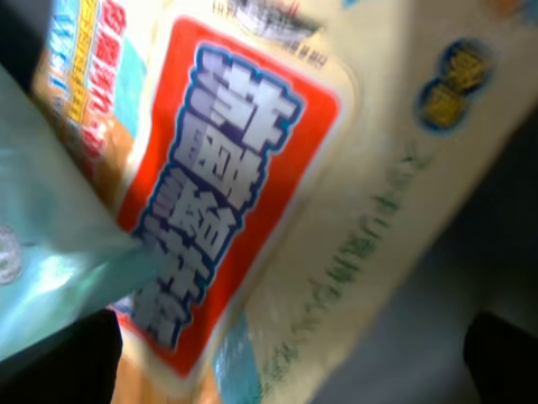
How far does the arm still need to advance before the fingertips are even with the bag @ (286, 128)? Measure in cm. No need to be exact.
1 centimetre.
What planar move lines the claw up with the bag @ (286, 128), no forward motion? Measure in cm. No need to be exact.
Just 0 centimetres left and 5 centimetres up.
